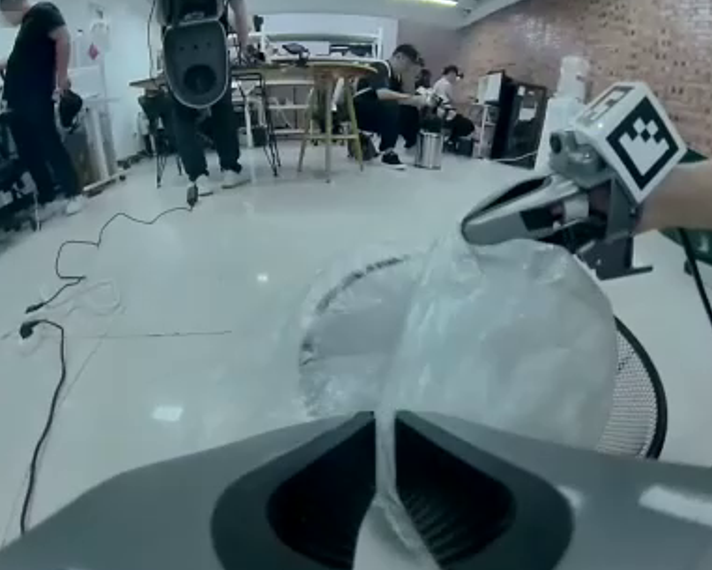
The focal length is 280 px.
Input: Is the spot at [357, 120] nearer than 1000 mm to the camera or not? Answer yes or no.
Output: no
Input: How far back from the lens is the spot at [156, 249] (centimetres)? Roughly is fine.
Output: 91 cm
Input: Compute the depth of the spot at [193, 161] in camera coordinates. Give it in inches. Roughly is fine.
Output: 59 in
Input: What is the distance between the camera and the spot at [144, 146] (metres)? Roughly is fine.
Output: 3.72 m
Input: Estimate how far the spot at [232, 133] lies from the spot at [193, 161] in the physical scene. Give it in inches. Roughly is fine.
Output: 11 in
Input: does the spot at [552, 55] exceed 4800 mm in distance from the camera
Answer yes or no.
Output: no
